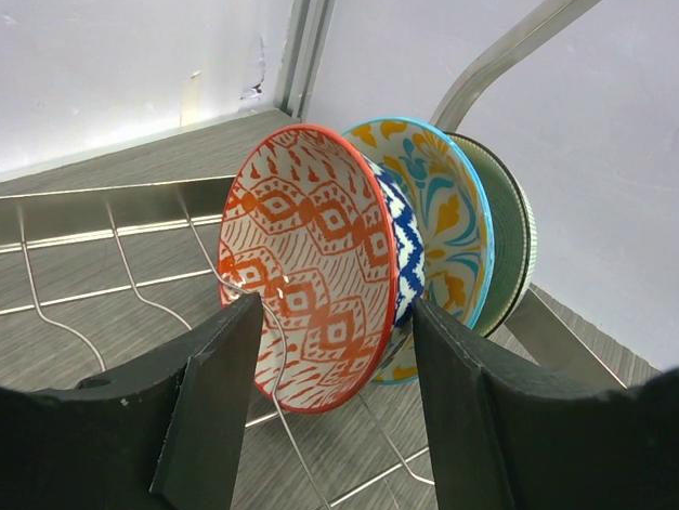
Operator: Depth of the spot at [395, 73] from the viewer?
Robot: Roughly 43.5 cm.
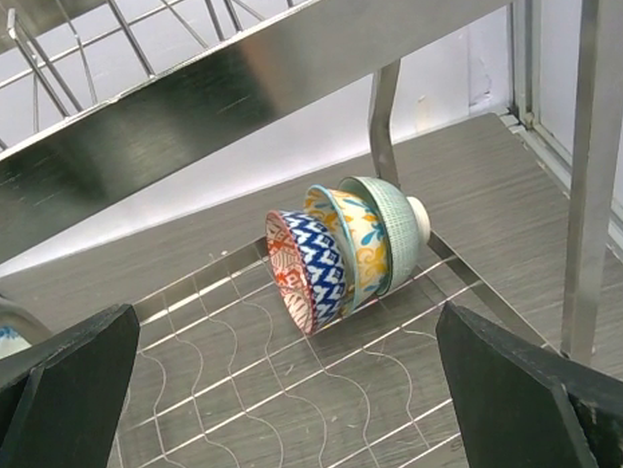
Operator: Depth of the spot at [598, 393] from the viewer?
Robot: Roughly 8.2 cm.
